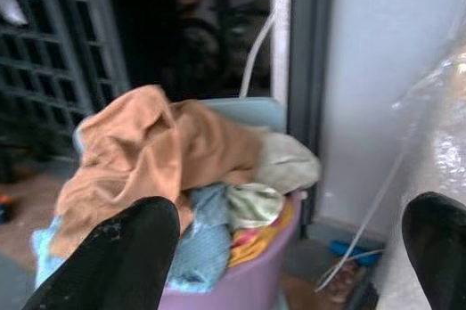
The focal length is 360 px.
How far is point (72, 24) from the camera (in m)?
1.16
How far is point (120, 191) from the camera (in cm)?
37.6
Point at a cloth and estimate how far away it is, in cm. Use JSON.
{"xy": [148, 146], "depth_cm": 36.5}
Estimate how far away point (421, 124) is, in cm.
34.8
